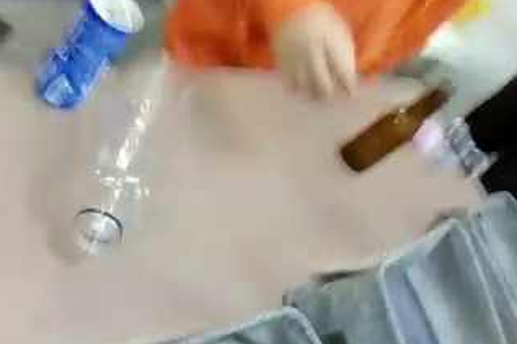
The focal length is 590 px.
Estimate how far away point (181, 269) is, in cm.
56.4
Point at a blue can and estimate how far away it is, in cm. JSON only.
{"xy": [74, 66], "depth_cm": 52.3}
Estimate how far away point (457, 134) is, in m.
1.11
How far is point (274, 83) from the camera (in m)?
0.83
